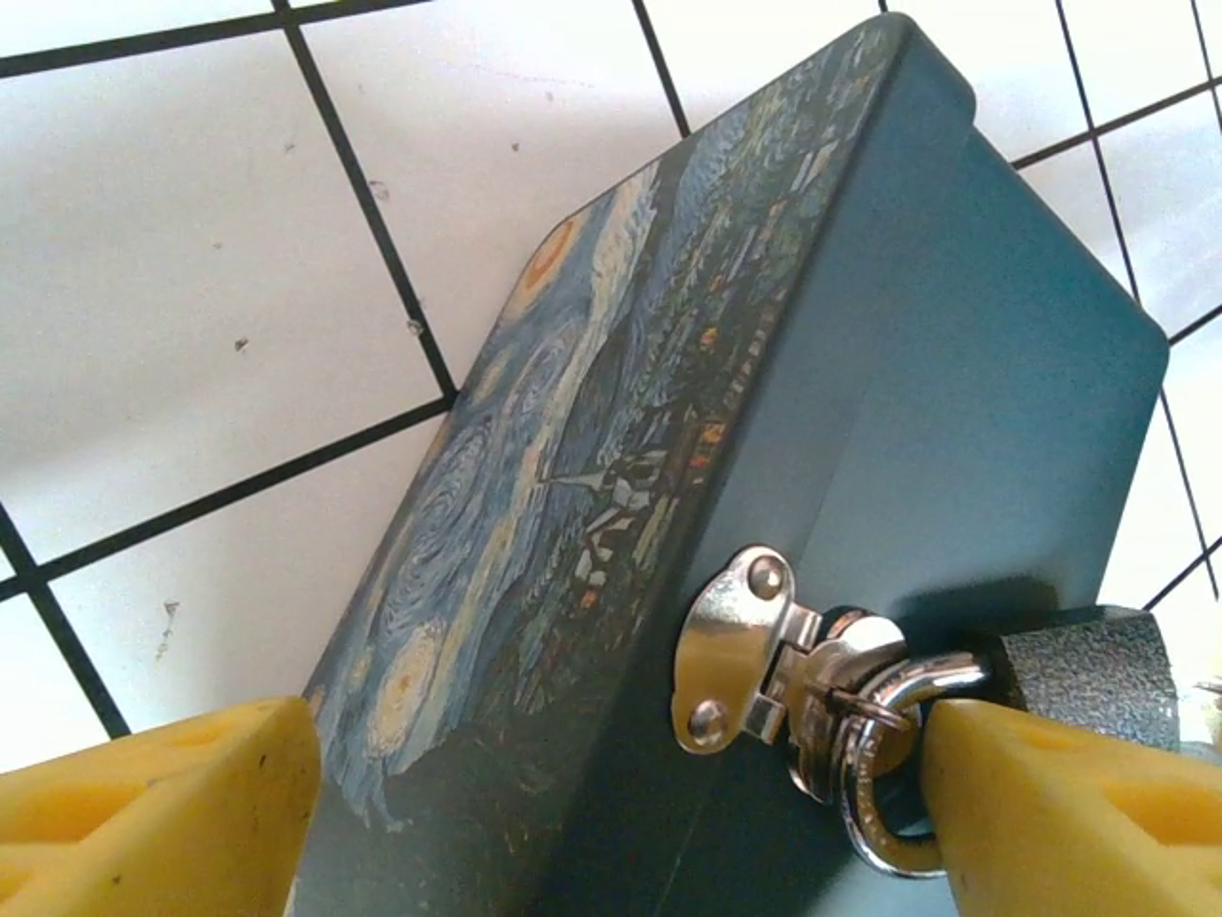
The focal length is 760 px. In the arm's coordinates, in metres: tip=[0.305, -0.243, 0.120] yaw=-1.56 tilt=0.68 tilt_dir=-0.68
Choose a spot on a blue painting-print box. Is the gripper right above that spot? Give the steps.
Blue painting-print box: at (821, 339)
Where the gripper would land: (618, 738)
Error right in the image ~ 0.017 m
Error up in the image ~ 0.048 m
Image right, in the arm's axes = (cos(yaw), sin(yaw)) = (cos(-1.56), sin(-1.56)) = (0.011, -1.000)
Image up, in the arm's axes = (-sin(yaw), cos(yaw)) = (1.000, 0.011)
Move = error right * image right + error up * image up = 0.017 * (0.011, -1.000) + 0.048 * (1.000, 0.011) = (0.048, -0.016) m
Goal = tip + move = (0.305, -0.243) + (0.048, -0.016) = (0.353, -0.259) m
Distance to move = sqrt(0.048**2 + (-0.016)**2) = 0.051 m
Lined up (within 0.02 m)? 0.051 >= 0.02, so no
